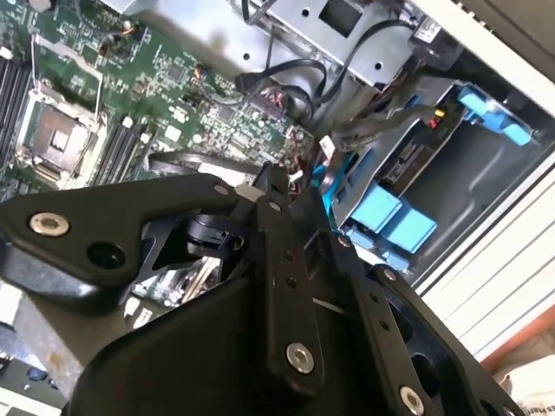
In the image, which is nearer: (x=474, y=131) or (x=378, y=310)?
(x=378, y=310)

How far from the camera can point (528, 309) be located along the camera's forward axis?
443 millimetres

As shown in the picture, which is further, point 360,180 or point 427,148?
point 360,180

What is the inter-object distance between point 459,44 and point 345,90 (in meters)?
0.14

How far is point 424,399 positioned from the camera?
66mm

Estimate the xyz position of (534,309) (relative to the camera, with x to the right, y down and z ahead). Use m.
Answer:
(0.336, 0.134, 0.442)

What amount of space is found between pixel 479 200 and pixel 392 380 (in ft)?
0.66

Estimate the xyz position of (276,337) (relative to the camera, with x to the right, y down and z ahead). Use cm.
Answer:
(0.0, 2.5, 6.5)

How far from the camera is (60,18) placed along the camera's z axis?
0.30 meters

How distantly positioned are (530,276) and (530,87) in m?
0.34

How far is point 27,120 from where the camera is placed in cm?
33.5

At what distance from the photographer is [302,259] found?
9.3cm

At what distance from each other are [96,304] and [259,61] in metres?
0.30

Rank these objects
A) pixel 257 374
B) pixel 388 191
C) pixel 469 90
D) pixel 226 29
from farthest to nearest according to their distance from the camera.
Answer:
pixel 226 29 → pixel 388 191 → pixel 469 90 → pixel 257 374

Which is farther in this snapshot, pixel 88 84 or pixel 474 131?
pixel 88 84

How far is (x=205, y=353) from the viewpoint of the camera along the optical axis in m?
0.06

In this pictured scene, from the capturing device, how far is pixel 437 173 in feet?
0.93

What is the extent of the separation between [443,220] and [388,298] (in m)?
0.16

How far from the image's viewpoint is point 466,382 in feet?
0.26

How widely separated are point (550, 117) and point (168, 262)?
213mm

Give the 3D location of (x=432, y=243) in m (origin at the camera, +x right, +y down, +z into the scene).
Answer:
(0.111, 0.026, 0.244)

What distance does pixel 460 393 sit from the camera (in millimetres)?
79

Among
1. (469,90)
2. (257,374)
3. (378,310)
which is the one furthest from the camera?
(469,90)
